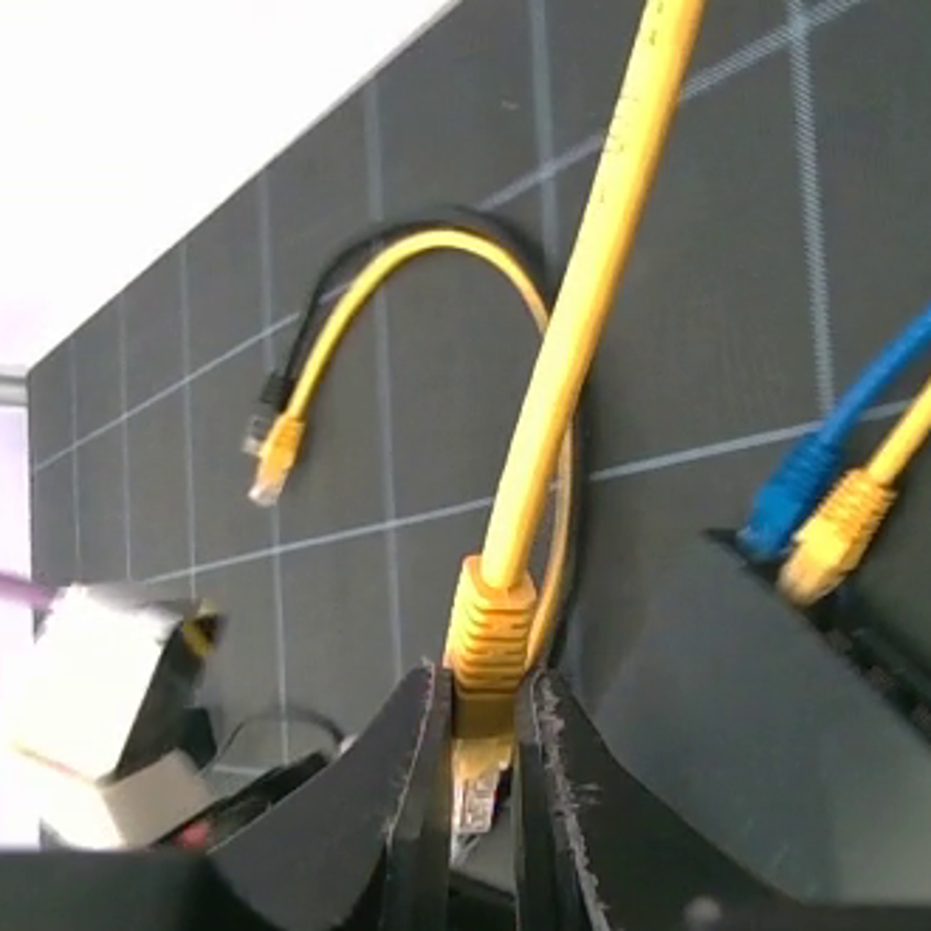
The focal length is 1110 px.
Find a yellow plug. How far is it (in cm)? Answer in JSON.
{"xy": [842, 528], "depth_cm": 26.6}
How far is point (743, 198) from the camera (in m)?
0.309
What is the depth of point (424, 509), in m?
0.435
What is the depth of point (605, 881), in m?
0.077
